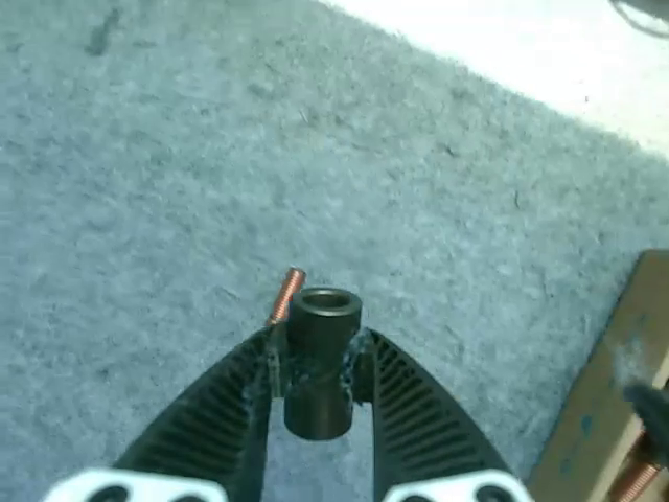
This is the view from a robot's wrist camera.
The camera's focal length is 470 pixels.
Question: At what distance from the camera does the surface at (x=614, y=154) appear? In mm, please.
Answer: 239 millimetres

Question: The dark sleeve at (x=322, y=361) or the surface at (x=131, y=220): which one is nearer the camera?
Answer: The dark sleeve at (x=322, y=361)

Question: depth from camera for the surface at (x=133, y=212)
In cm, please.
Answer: 25.0 centimetres

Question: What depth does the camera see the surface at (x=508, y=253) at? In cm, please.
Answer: 24.2 centimetres

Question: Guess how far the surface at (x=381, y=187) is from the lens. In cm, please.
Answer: 24.4 centimetres

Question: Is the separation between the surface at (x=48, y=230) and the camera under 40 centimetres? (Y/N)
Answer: Y

